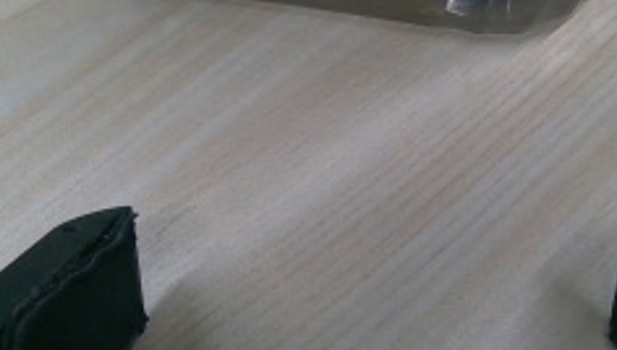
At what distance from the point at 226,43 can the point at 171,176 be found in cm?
3.7

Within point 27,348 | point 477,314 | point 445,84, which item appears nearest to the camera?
point 27,348

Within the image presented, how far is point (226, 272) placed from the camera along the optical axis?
0.108 metres

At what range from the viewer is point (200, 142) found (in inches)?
4.85

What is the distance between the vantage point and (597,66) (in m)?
0.129

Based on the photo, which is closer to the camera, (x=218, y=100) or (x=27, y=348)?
(x=27, y=348)

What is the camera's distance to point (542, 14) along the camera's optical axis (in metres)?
0.137

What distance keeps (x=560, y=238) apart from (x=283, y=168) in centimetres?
5.7

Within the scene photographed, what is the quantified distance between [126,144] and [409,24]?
71 millimetres

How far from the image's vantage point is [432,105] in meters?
0.126

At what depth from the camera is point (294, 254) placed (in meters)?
0.109

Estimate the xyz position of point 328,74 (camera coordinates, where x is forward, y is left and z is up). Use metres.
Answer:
(0.131, -0.005, 0.023)

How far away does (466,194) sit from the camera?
0.114m

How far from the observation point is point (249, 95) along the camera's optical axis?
0.423 ft

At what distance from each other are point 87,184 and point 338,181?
5.2cm

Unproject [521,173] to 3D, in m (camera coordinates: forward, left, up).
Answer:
(0.116, -0.044, 0.000)

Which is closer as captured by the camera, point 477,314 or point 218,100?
point 477,314

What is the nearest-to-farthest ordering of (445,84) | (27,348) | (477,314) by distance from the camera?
(27,348) → (477,314) → (445,84)

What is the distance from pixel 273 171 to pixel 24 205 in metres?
0.051

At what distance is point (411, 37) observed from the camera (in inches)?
5.34

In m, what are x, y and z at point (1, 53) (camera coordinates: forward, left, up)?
(0.138, 0.073, 0.029)

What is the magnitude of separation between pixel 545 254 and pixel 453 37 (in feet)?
0.186

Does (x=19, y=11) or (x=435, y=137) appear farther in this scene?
(x=19, y=11)
